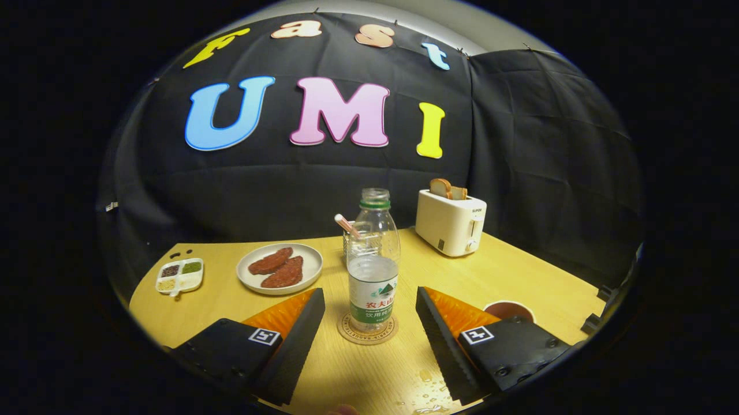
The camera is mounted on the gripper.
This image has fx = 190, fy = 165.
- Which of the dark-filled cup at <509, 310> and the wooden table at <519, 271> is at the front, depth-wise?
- the dark-filled cup
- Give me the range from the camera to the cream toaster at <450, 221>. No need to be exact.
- around 46 cm
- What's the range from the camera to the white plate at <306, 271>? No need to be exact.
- around 38 cm
